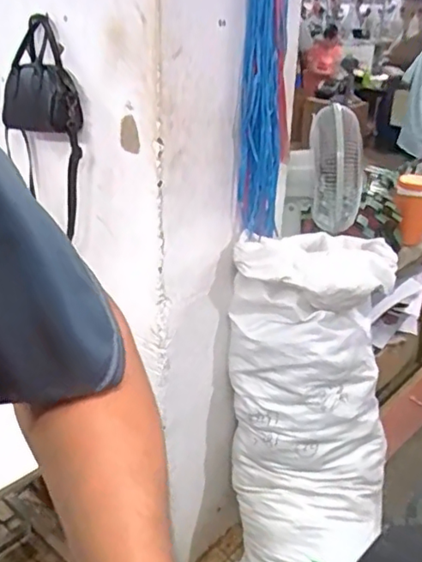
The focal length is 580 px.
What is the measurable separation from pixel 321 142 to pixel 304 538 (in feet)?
3.334

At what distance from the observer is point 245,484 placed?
1.515 metres

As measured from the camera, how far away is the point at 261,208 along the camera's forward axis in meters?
1.394

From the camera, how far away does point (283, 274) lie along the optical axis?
4.232ft

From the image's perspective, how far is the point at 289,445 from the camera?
1398 millimetres

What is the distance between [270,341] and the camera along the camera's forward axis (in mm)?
1364

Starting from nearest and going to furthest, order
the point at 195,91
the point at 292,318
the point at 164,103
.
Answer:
the point at 164,103, the point at 195,91, the point at 292,318

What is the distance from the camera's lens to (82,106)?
1.197 m

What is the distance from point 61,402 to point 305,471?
3.847 ft

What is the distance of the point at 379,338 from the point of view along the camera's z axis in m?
2.248

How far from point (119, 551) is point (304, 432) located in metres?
1.157

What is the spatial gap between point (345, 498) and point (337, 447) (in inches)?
5.18

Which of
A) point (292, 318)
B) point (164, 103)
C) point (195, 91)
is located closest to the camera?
point (164, 103)

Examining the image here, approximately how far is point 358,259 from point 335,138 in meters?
0.381

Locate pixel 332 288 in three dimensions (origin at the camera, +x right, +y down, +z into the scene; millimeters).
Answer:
(266, 17, 1274)

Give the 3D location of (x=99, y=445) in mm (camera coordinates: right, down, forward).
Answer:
(-61, 91, 324)

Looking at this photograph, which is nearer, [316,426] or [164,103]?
[164,103]

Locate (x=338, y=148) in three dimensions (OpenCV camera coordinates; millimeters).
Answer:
(336, -348, 1529)

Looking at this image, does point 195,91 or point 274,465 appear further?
point 274,465

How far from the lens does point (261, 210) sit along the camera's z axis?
55.03 inches

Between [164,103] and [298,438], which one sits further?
[298,438]

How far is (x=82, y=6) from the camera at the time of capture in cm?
111.6

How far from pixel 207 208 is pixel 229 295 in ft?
0.719
